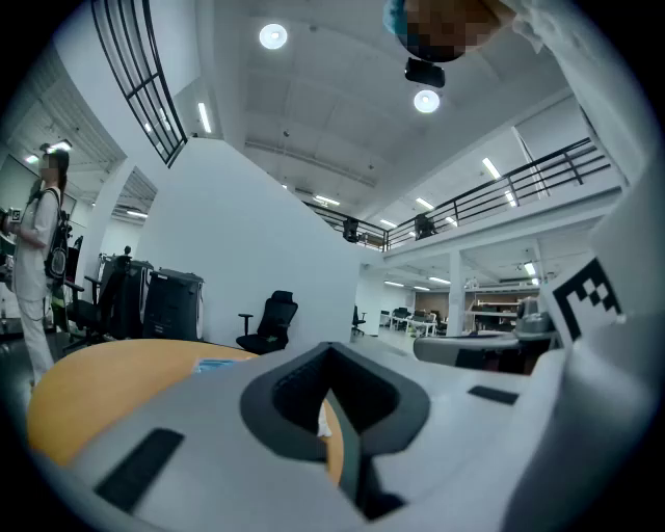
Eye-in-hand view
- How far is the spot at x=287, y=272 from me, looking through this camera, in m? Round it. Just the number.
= 2.3
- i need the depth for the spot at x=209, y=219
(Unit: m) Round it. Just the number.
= 1.9
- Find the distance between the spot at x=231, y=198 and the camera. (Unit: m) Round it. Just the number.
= 2.1
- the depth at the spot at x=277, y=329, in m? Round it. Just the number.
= 1.9
